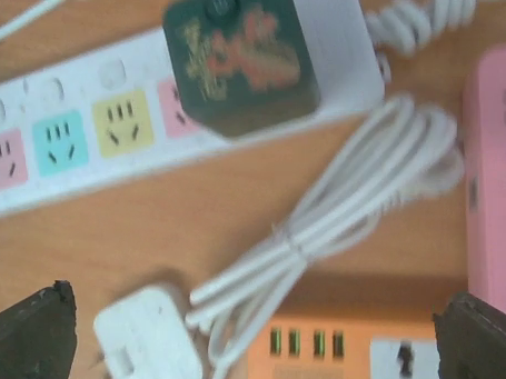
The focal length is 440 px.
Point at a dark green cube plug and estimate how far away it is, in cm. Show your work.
Pixel: (246, 79)
Opposite edges: (174, 75), (302, 37)
Size in the image = √((302 - 174)² + (75 - 37)²) = 134 px
Real size ≈ 5.5 cm
Depth = focal length × real size / size in the image = 440 × 5.5 / 134 = 18.1 cm
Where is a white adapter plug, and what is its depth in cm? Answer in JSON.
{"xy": [157, 365], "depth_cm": 24.6}
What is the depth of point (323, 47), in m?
0.227
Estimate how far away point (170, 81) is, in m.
0.247
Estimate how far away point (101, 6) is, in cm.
29.5
